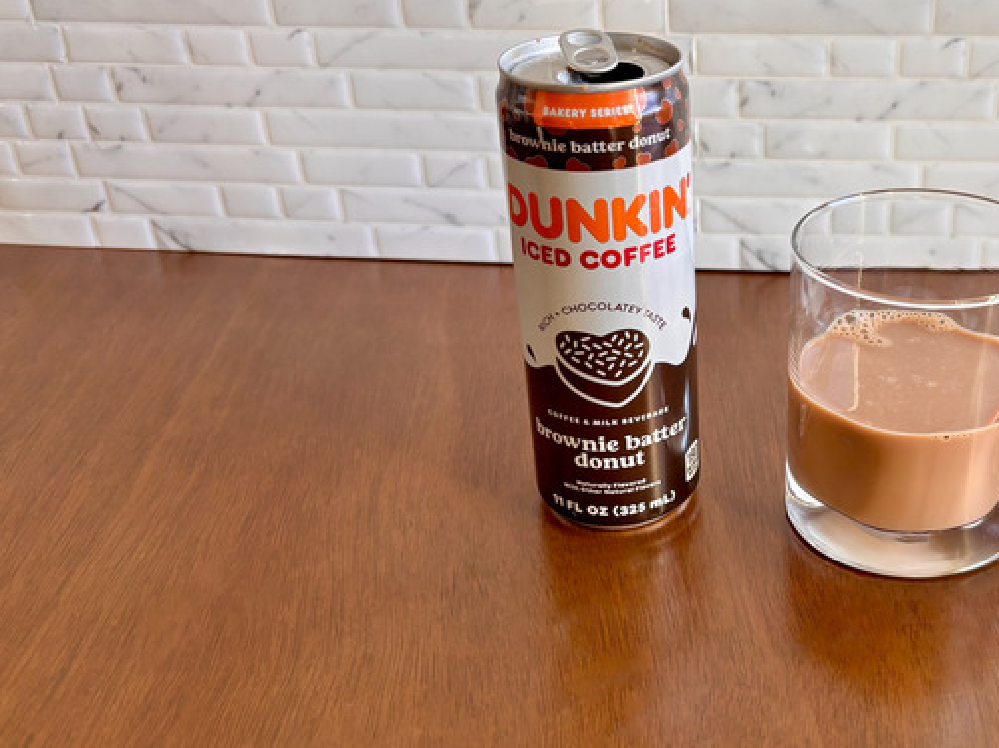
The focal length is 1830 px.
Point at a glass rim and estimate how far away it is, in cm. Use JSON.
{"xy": [924, 302], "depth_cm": 53.6}
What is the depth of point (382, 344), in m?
0.724
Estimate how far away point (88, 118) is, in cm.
79.0
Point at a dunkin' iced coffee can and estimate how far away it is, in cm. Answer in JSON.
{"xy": [604, 272], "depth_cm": 54.5}
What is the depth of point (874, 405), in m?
0.564
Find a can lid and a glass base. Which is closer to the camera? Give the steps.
Can lid: at (590, 62), depth ≈ 53.1 cm
Glass base: at (908, 544), depth ≈ 58.8 cm
Comparison: 53.1 < 58.8
Closer: can lid
